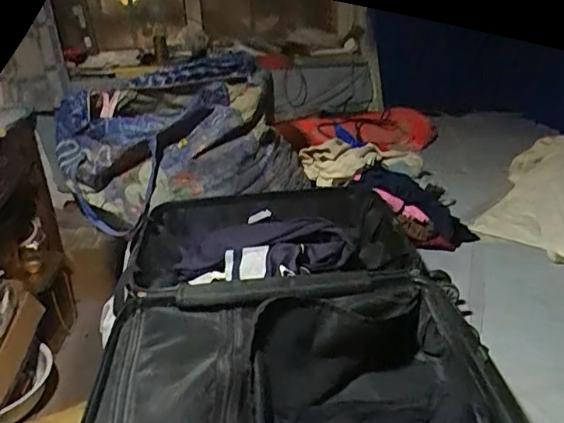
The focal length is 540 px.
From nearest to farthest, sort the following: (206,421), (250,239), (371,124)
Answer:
1. (206,421)
2. (250,239)
3. (371,124)

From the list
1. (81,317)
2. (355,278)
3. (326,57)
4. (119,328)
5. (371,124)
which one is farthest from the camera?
(81,317)

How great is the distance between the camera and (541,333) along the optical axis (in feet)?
3.087

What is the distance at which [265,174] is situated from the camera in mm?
1241

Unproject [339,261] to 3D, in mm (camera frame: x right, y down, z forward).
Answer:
(111, 96, 1033)

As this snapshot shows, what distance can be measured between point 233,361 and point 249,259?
291 millimetres

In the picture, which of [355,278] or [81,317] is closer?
[355,278]

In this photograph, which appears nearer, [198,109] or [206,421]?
[206,421]

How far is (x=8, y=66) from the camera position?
1875mm

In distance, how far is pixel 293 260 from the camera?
940 mm

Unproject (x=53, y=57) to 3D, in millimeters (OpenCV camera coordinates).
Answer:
(-807, -545, 1898)

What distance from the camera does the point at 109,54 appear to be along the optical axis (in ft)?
6.695

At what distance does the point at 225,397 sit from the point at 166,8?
190.4 centimetres

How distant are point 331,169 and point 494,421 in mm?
855

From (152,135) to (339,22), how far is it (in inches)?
50.35

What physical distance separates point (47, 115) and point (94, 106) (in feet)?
2.663

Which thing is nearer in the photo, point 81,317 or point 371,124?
point 371,124

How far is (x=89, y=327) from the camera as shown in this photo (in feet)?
6.714

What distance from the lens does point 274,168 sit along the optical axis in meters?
1.255

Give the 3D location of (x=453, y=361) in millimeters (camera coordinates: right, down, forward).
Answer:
(241, 210, 755)

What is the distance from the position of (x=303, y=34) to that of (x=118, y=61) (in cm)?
74.7

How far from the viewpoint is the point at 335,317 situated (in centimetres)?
77.9

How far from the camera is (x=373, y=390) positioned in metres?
0.739
